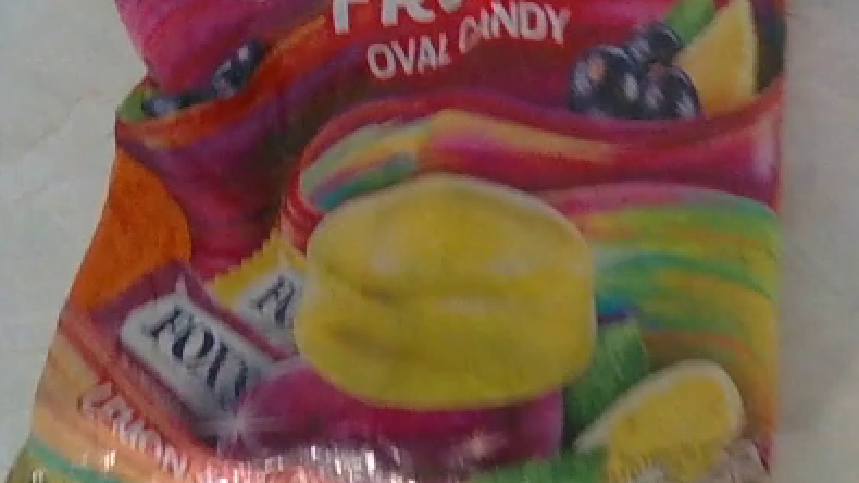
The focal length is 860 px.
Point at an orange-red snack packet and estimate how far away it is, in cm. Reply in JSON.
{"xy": [429, 275], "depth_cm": 11.4}
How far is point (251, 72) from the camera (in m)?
0.132
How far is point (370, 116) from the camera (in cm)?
12.4
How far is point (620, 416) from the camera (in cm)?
12.2
